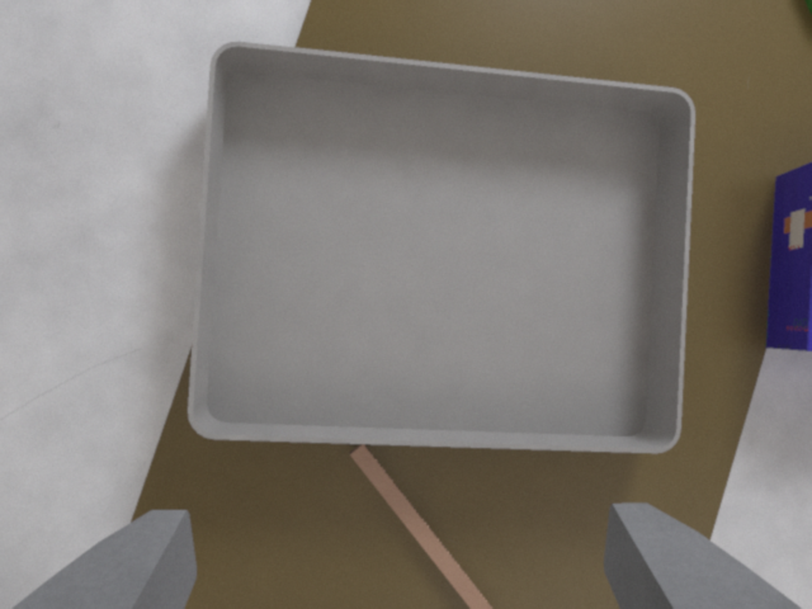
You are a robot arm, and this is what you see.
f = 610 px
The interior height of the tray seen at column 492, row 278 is 2.9 cm.
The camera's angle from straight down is 7 deg.
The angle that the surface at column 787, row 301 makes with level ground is 82 deg.
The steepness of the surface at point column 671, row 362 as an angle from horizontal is 90 deg.
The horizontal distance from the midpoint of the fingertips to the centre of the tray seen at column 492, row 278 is 7.6 cm.
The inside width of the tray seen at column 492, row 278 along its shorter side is 16.9 cm.
